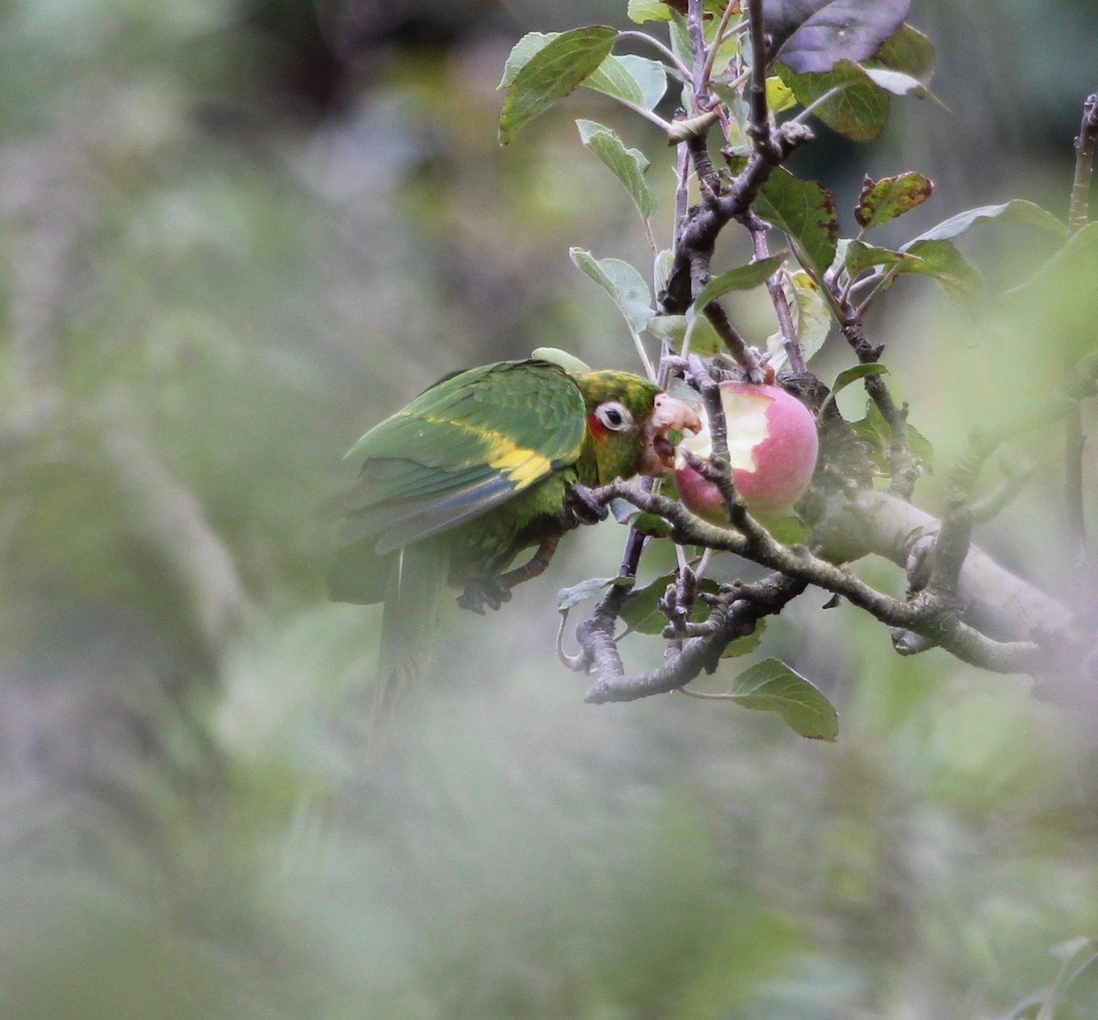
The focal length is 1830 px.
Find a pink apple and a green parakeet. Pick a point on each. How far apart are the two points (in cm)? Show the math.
Pink apple: at (756, 451), depth ≈ 64.9 cm
Green parakeet: at (487, 487), depth ≈ 80.3 cm
Offset across the image ≈ 10.1 cm
Depth offset = 80.3 − 64.9 = 15.4 cm
Straight-line distance = √(offset across the image² + depth offset²) = √(10.1² + 15.4²) = 18.4 cm
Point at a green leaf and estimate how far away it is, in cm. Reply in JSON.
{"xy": [988, 215], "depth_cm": 62.5}
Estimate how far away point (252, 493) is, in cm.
49.8
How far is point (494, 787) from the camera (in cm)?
57.8
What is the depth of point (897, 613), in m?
0.623
